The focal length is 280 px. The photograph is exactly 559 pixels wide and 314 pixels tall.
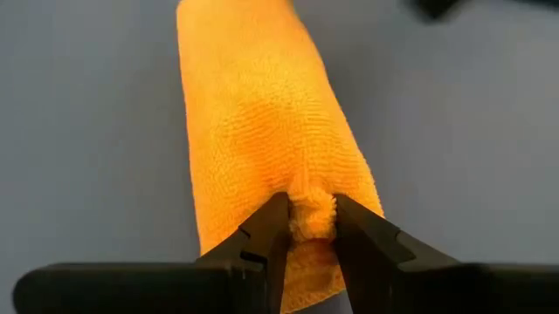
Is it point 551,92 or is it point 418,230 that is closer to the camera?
point 418,230

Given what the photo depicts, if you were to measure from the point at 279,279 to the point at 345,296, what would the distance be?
0.203 ft

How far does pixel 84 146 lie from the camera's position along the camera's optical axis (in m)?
0.16

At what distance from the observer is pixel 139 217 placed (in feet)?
0.45

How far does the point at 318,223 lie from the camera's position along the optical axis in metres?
0.10

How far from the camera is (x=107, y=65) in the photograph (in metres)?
0.20

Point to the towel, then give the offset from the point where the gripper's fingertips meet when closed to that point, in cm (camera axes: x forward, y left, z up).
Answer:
(266,131), offset (0.9, 1.6, 3.0)

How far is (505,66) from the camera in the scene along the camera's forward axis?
0.828 feet

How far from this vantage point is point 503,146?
0.19 metres

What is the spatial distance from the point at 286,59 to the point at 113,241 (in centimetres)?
11.7

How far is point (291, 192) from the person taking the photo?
0.10m

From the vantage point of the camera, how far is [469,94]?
0.22m

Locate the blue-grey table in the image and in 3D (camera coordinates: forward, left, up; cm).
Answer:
(78, 131), at (16.3, 11.7, 1.6)

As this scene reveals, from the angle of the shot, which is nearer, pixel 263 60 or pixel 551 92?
pixel 263 60

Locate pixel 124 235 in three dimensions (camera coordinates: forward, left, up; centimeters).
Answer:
(13.1, 7.2, -3.6)

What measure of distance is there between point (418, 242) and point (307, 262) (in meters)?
0.04

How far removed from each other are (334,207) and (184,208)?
8.1 centimetres

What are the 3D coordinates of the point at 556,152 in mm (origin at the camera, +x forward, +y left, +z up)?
(194, -192, 4)
